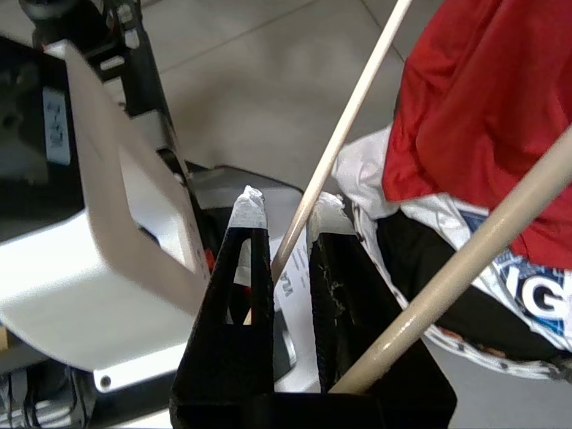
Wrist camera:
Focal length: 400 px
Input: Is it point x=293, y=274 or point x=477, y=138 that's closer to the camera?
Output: point x=477, y=138
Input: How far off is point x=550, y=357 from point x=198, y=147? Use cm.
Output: 79.9
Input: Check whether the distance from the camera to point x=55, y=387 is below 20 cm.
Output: No.
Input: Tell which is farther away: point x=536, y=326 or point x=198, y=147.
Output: point x=198, y=147
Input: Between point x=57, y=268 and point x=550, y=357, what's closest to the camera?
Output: point x=57, y=268
